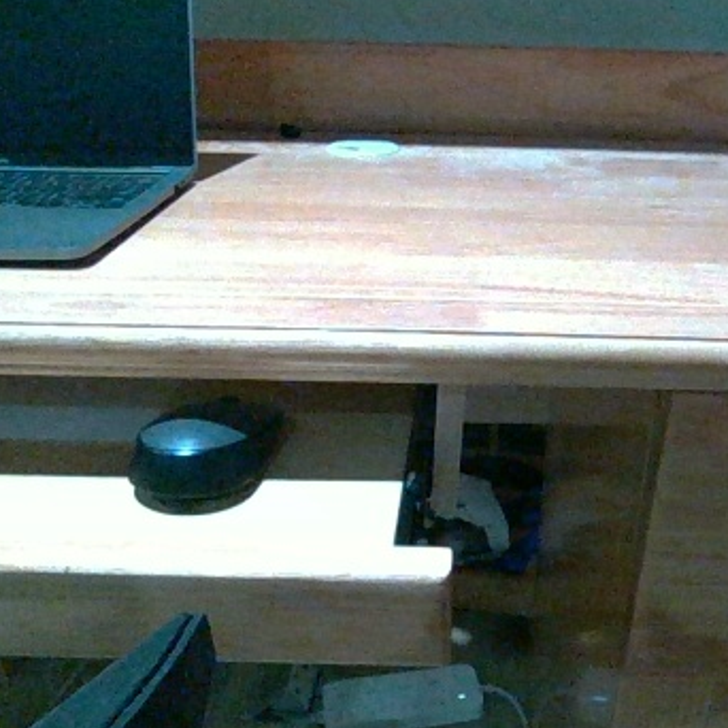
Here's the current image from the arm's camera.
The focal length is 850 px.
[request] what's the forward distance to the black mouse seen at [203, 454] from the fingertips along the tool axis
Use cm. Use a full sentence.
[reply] The axial distance from the jaws to the black mouse seen at [203, 454] is 20.8 centimeters.
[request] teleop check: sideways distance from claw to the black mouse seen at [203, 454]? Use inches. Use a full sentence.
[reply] Centering the tool tip on the black mouse seen at [203, 454] calls for a sideways translation of 4.4 inches left.
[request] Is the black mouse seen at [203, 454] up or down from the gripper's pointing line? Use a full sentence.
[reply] In gripper coordinates, pointing straight at the black mouse seen at [203, 454] requires the gripper to move down.
